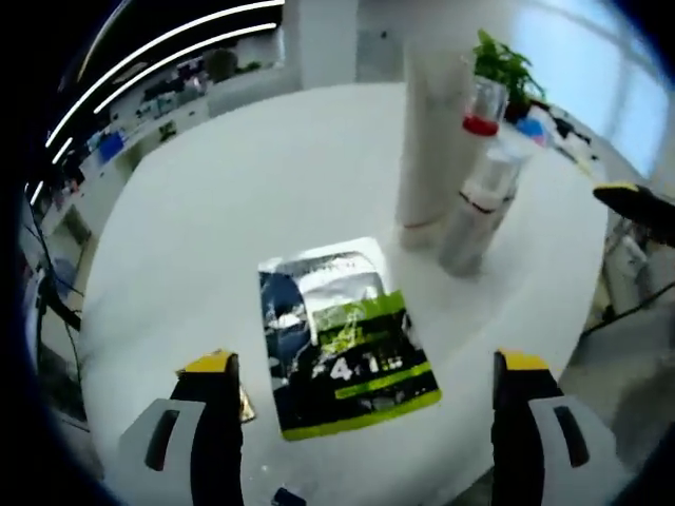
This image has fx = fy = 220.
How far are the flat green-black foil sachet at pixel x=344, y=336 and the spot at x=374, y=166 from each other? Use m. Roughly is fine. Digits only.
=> 0.25
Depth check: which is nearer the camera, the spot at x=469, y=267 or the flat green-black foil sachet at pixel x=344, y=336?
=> flat green-black foil sachet at pixel x=344, y=336
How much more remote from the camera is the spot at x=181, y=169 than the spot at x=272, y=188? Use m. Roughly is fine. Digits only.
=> 0.08
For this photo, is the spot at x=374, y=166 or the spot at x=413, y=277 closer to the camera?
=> spot at x=413, y=277
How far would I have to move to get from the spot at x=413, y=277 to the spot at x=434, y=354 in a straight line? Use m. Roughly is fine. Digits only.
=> 0.07
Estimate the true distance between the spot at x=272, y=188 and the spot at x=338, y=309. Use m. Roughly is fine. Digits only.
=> 0.20
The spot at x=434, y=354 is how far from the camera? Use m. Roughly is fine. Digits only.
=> 0.15
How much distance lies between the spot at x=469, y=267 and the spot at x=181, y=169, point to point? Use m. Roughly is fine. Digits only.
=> 0.58
